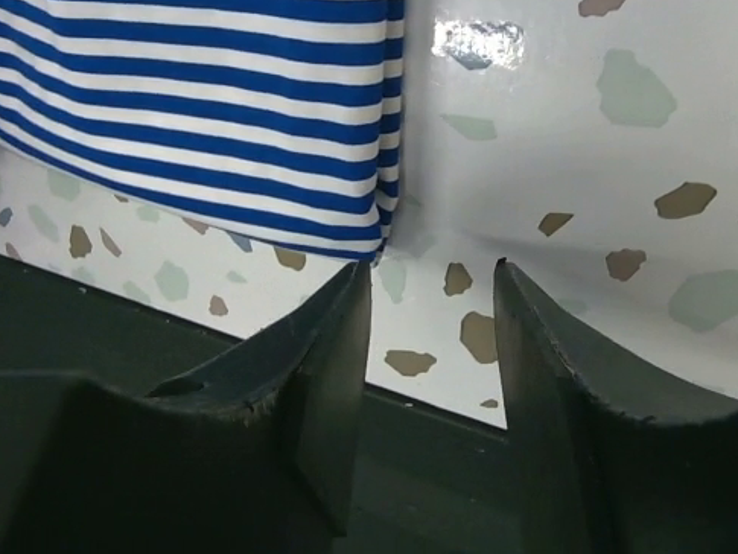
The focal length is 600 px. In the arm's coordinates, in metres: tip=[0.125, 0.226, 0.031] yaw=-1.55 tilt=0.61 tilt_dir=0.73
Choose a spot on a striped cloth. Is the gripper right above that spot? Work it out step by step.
Striped cloth: pixel (172, 5)
Going straight down, the gripper lands at: (467, 236)
Error right in the image ≈ -0.078 m
Error up in the image ≈ 0.062 m
Image right, in the arm's axes = (cos(yaw), sin(yaw)) = (cos(-1.55), sin(-1.55)) = (0.021, -1.000)
Image up, in the arm's axes = (-sin(yaw), cos(yaw)) = (1.000, 0.021)
Move = error right · image right + error up · image up = -0.078 · (0.021, -1.000) + 0.062 · (1.000, 0.021) = (0.060, 0.079) m
Goal = tip + move = (0.125, 0.226) + (0.060, 0.079) = (0.185, 0.305) m
Distance to move = √(0.060² + 0.079²) = 0.099 m
Lined up (within 0.02 m)? 0.099 ≥ 0.02, so no
